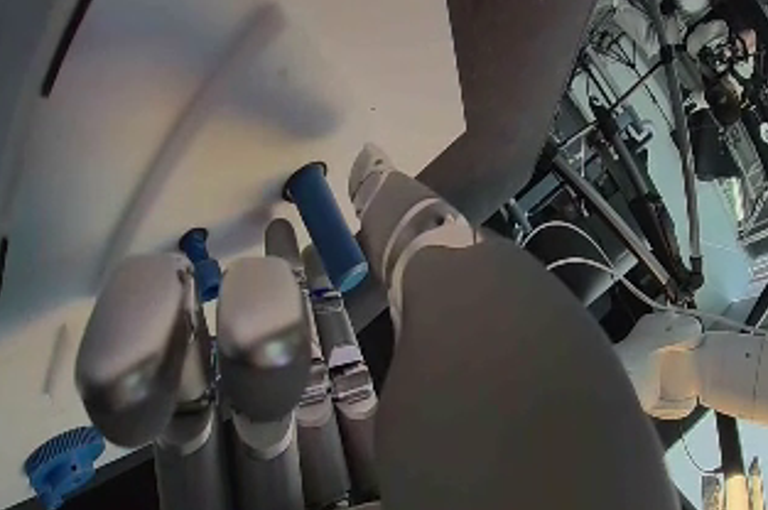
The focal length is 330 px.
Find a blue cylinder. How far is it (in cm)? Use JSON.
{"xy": [307, 190], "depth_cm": 12.9}
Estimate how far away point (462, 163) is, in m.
0.283
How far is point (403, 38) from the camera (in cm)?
11.7
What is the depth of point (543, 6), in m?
0.153
